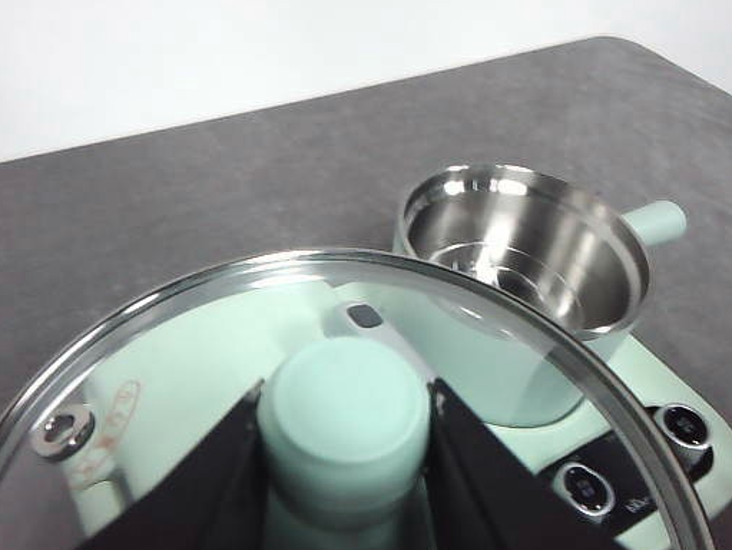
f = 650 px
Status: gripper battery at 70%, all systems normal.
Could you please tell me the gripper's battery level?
70%
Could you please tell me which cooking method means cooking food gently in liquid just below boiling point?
Simmering
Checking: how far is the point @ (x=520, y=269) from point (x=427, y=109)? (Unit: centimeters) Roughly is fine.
36
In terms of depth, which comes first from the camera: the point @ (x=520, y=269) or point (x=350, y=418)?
point (x=350, y=418)
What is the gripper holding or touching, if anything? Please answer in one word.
Lid
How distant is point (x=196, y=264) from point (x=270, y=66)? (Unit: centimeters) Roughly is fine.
28
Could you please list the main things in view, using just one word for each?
Lid, pot, appliance, table, gripper
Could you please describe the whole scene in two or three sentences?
A gripper is at the mint-green knob of a clear glass lid with a metal rim, held close to the camera. Beyond it, a mint-green pot with a shiny metal interior sits on a mint-green appliance with two round controls. Everything is over a dark grey tabletop, with a plain white area behind it.
